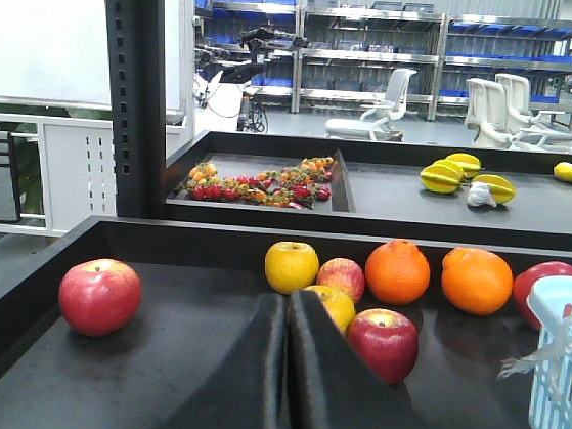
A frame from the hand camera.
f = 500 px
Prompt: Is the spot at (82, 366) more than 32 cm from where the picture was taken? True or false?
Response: True

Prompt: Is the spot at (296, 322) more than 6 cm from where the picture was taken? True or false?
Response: True

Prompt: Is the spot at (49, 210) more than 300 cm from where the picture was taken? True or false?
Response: False

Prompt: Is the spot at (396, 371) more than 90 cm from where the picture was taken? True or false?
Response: False

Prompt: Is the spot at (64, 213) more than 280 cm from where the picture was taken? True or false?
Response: False

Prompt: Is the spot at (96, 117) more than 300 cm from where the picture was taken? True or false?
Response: False

